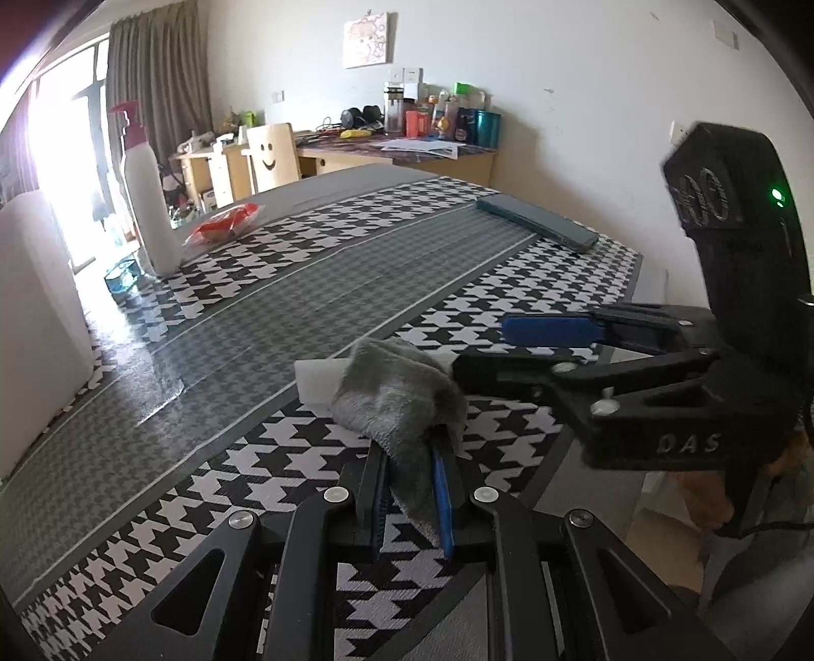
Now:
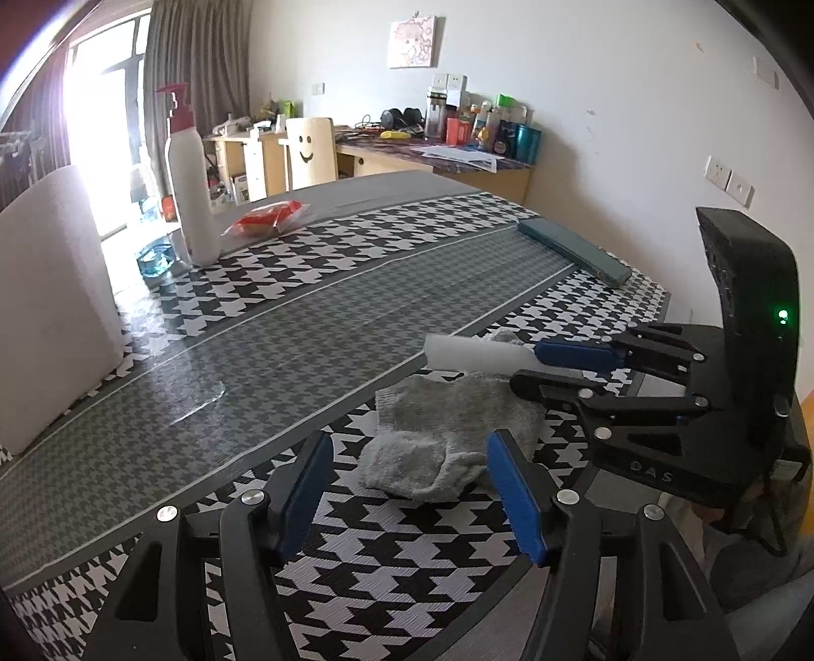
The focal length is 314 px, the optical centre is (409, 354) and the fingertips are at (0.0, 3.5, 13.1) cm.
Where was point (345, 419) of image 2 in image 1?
[296, 402]
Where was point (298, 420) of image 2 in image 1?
[251, 408]
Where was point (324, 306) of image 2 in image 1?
[278, 297]
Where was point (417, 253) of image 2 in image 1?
[371, 239]
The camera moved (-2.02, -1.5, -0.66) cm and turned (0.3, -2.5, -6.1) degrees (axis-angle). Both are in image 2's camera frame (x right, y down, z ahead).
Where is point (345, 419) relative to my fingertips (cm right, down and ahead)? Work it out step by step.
In image 1: (296, 402)
Lens distortion: too large to triangulate
Depth ≈ 16.5 cm
Right of the camera ≈ -3.5 cm
Down from the camera ≈ 3.5 cm
From the fingertips = (right, down, depth) − fingertips = (-3.5, 3.5, 16.5) − (0.0, 3.5, 13.1) = (-3.5, 0.0, 3.4) cm
Is that point where the fingertips would close? no
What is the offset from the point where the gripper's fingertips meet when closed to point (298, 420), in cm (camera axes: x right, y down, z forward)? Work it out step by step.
In image 1: (251, 408)
Lens distortion: too large to triangulate
Depth ≈ 16.1 cm
Right of the camera ≈ -6.1 cm
Down from the camera ≈ 3.6 cm
From the fingertips = (right, down, depth) − fingertips = (-6.1, 3.6, 16.1) − (0.0, 3.5, 13.1) = (-6.1, 0.1, 3.0) cm
Is that point where the fingertips would close? no
